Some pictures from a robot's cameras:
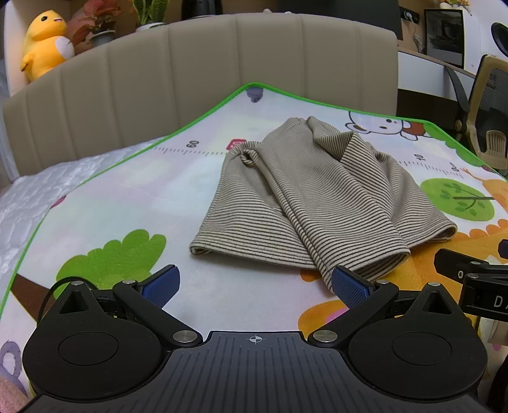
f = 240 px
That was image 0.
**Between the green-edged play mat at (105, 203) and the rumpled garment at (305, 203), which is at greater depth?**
the green-edged play mat

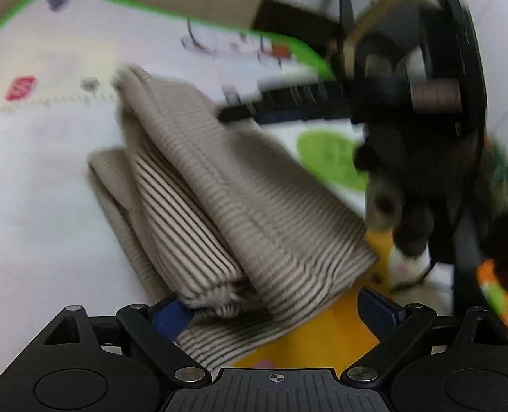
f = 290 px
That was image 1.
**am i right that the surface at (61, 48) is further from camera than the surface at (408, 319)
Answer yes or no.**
yes

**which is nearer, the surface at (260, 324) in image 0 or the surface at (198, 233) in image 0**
the surface at (260, 324) in image 0

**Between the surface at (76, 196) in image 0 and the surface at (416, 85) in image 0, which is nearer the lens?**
the surface at (76, 196) in image 0

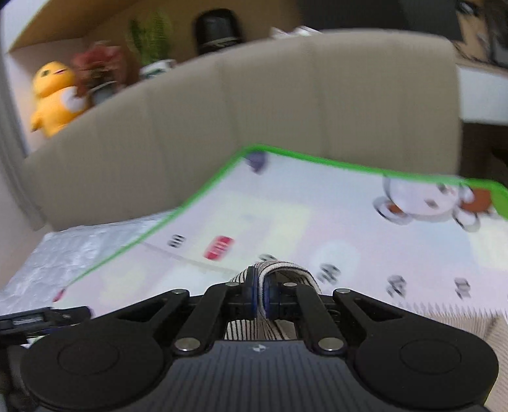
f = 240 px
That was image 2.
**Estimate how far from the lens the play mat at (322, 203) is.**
44.5 cm

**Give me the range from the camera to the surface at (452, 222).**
31.8 cm

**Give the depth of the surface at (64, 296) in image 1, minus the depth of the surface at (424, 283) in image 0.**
-2.6 cm

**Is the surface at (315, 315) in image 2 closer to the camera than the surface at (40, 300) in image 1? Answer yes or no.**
yes

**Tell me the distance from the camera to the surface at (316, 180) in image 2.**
47.5 cm

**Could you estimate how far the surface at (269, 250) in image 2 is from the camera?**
39.2 cm

